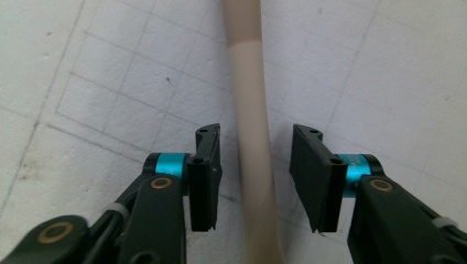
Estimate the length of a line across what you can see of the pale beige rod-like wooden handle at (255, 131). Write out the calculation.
Real size ~ 1.2 cm
Opposite edges: (237, 133), (268, 130)
Apparent size = sqrt((268 - 237)**2 + (133 - 130)**2) = 31 px
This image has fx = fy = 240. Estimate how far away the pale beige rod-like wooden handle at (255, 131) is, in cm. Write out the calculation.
Depth = focal length * real size / apparent size = 240 * 1.2 / 31 = 9.3 cm
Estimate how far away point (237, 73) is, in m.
0.09
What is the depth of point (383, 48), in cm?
10.9
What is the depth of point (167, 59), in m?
0.11
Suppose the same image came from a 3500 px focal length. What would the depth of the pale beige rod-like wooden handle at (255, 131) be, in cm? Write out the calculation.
Depth = focal length * real size / apparent size = 3500 * 1.2 / 31 = 135.5 cm
